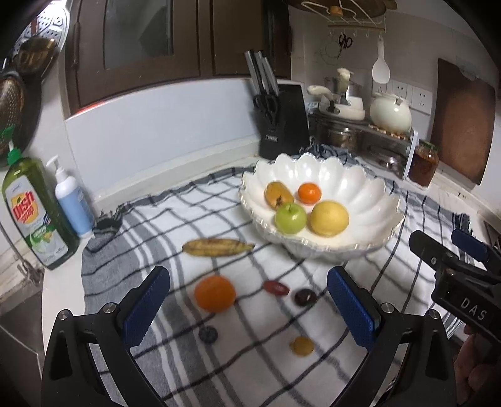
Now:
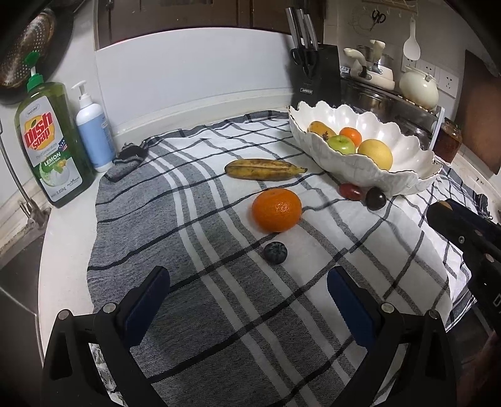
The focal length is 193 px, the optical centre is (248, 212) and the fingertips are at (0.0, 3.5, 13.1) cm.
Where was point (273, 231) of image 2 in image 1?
[212, 314]
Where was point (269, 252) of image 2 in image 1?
[201, 335]
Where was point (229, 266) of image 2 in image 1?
[178, 340]
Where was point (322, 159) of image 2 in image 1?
[267, 235]
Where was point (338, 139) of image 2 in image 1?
[288, 207]
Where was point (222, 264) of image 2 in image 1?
[174, 338]
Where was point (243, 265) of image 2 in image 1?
[186, 341]
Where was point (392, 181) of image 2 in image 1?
[335, 254]
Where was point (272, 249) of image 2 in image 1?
[203, 333]
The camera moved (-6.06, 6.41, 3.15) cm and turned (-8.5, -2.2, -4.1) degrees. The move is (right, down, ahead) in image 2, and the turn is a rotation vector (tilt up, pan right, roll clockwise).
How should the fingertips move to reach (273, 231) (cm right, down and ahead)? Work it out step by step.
Match in image 1: (212, 314)
Lens distortion: too large to triangulate
Depth: about 17.9 cm
Right of the camera = (x - centre x) * depth / focal length = (273 - 248) * 17.9 / 193 = 2.3 cm
Down from the camera = (y - centre y) * depth / focal length = (231 - 212) * 17.9 / 193 = 1.8 cm
Offset = (right, down, depth) - fingertips = (2.3, 1.8, 17.9) - (0.0, 3.5, 13.1) = (2.3, -1.7, 4.8) cm
If I closed now, would that point be between the fingertips? no
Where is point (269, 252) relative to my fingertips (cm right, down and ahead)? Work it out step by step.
Match in image 1: (201, 335)
Lens distortion: too large to triangulate
Depth: about 16.4 cm
Right of the camera = (x - centre x) * depth / focal length = (269 - 248) * 16.4 / 193 = 1.8 cm
Down from the camera = (y - centre y) * depth / focal length = (252 - 212) * 16.4 / 193 = 3.4 cm
Offset = (right, down, depth) - fingertips = (1.8, 3.4, 16.4) - (0.0, 3.5, 13.1) = (1.8, -0.1, 3.3) cm
If I closed now, would that point be between the fingertips? no
